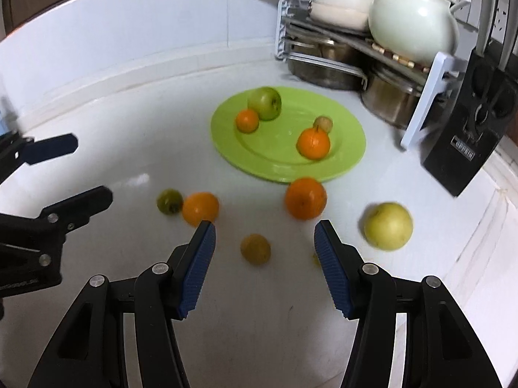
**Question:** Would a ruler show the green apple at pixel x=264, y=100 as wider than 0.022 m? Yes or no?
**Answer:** Yes.

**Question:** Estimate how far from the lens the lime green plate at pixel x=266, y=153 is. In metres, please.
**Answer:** About 0.291 m.

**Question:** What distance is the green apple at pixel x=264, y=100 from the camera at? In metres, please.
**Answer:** About 0.314 m.

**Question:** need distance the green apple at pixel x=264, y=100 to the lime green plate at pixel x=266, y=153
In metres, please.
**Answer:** About 0.081 m.

